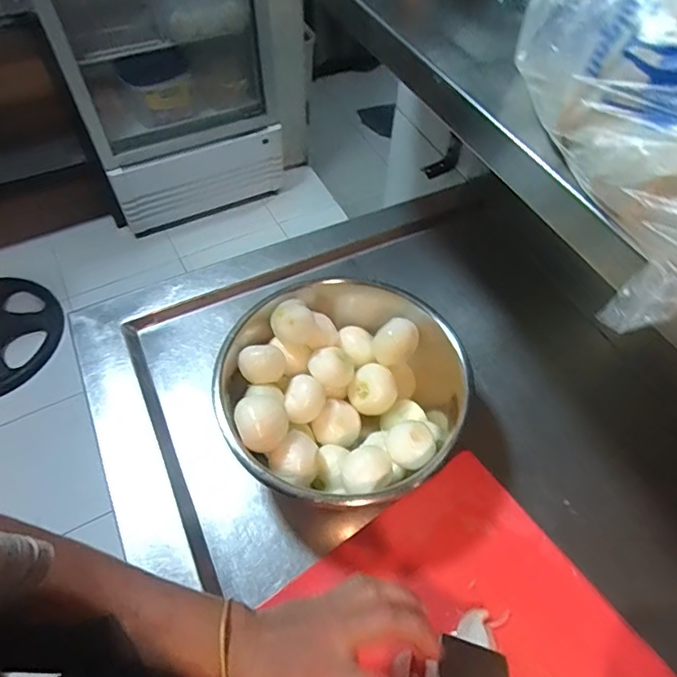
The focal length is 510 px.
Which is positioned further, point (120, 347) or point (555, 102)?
point (120, 347)

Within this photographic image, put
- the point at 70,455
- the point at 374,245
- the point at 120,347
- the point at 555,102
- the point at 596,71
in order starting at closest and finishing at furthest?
the point at 596,71 < the point at 555,102 < the point at 120,347 < the point at 374,245 < the point at 70,455

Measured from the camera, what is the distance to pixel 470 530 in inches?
21.31

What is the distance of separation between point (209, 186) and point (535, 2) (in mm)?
1672

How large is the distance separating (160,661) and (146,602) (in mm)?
42

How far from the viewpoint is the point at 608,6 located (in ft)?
0.934

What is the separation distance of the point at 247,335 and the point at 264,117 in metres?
1.444

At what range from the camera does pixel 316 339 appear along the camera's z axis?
59.1cm

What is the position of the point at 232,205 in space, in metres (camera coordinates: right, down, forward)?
(-0.421, -0.529, 2.015)

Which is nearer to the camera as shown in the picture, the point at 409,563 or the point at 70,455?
the point at 409,563

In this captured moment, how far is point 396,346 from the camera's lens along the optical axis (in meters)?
0.594

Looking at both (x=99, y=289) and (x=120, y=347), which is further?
(x=99, y=289)

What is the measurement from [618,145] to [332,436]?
0.408 meters

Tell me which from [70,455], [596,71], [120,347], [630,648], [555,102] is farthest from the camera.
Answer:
[70,455]

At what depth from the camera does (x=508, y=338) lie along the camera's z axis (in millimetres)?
725

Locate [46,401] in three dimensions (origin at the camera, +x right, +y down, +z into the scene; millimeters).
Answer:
(-891, 193, 1539)

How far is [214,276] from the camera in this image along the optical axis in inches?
29.04

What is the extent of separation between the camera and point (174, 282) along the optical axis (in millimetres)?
739

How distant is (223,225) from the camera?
6.574 feet

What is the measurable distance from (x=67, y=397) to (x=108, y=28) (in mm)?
1223

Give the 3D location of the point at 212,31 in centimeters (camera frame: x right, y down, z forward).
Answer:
(-42.3, -103.2, 169.7)

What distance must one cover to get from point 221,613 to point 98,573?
97mm

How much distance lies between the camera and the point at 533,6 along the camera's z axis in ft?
1.131
